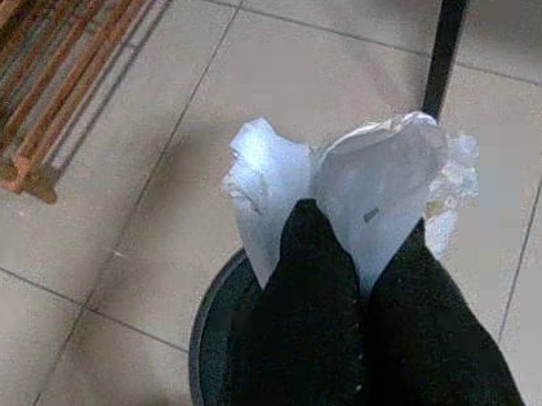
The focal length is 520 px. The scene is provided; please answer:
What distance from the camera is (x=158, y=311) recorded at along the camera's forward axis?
765 mm

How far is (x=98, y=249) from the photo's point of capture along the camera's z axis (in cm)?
81.3

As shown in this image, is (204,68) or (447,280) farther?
(204,68)

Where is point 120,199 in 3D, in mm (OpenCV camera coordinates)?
(-231, -7, 831)

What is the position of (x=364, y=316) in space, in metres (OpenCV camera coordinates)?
(0.012, 0.014, 0.065)

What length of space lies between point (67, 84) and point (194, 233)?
0.995 ft

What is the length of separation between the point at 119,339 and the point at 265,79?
447 millimetres

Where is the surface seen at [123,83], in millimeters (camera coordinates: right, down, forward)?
(-248, -203, 895)

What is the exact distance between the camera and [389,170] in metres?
0.082

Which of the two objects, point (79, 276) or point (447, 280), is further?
point (79, 276)

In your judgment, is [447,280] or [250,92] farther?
[250,92]

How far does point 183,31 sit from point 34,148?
0.309 meters

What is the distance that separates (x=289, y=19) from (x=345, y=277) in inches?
33.78

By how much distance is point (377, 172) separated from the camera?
8.2 centimetres

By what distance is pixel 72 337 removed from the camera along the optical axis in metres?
0.781

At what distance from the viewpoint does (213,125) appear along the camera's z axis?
83.5 centimetres

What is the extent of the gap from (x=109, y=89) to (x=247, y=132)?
830mm

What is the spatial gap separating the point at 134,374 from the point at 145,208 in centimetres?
23.9

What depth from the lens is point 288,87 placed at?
2.712 feet

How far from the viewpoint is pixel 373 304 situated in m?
0.066

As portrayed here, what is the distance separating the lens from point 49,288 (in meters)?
0.811
